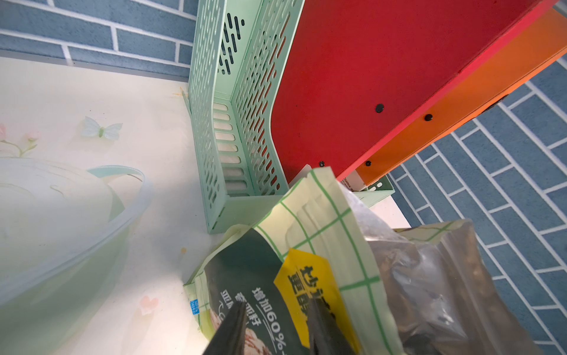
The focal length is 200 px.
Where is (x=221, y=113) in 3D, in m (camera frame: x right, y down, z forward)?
(-0.108, -0.139, 0.387)

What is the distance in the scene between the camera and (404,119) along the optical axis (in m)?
0.188

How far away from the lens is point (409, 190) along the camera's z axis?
0.566 metres

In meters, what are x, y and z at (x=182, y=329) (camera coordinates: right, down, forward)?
(-0.101, 0.138, 0.211)

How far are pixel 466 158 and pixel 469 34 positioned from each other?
433mm

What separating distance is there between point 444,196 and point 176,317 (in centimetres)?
61.9

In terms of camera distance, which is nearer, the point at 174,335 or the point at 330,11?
the point at 174,335

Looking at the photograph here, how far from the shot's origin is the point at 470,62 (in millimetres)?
148

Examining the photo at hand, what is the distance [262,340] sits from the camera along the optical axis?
103mm

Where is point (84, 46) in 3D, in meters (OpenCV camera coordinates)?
(-0.298, -0.210, 0.308)

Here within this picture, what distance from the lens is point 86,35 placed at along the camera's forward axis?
0.981 feet

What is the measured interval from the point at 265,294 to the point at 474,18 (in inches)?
8.99

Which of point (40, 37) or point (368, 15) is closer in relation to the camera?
point (368, 15)

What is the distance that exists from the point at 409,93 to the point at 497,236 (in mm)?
484

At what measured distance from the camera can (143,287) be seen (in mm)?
213

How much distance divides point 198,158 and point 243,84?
0.152 metres

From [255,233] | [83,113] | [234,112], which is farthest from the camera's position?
[234,112]

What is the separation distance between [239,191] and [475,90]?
322mm

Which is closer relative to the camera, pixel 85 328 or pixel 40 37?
pixel 85 328

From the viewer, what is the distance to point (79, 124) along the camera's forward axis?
262 mm

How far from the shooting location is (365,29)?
0.205 m

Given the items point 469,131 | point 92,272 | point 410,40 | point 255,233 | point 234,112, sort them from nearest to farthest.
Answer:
point 255,233
point 410,40
point 92,272
point 234,112
point 469,131

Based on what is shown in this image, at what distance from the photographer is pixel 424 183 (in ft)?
1.754
